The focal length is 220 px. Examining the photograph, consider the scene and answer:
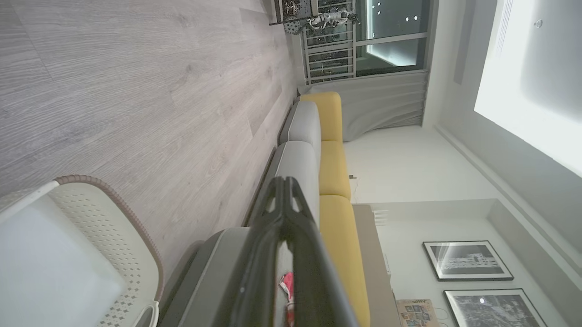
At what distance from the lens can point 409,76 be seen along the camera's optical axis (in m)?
3.446

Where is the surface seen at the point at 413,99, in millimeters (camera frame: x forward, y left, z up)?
(3589, -2041, 929)

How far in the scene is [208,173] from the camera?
0.907 meters

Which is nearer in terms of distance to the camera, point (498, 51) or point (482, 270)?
point (482, 270)

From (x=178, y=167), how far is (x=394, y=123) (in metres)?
3.771

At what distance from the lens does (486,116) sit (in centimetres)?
260.1

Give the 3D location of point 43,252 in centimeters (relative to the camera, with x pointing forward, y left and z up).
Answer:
(31.9, 37.8, -15.0)

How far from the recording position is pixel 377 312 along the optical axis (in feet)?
4.698

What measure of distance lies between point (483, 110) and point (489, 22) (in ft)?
3.433

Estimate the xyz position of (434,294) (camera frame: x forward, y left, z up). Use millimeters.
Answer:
(1812, -1230, -1177)

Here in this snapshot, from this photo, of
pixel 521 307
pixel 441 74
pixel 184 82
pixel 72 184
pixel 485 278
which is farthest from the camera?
pixel 441 74

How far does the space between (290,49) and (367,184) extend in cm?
216.1

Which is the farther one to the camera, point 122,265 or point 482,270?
point 482,270

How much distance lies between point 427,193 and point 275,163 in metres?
1.874

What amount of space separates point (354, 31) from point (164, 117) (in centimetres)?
363.7

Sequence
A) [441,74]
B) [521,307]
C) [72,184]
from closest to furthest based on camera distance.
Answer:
[72,184], [521,307], [441,74]

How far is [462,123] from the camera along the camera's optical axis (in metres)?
3.115

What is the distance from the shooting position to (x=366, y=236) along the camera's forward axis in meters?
2.011

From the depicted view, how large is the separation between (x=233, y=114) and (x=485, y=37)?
329.0cm

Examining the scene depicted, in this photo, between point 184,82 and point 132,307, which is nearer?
point 132,307

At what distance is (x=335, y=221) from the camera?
186.2cm

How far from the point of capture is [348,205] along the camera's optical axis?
2.072 meters

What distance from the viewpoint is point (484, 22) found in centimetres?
258.9
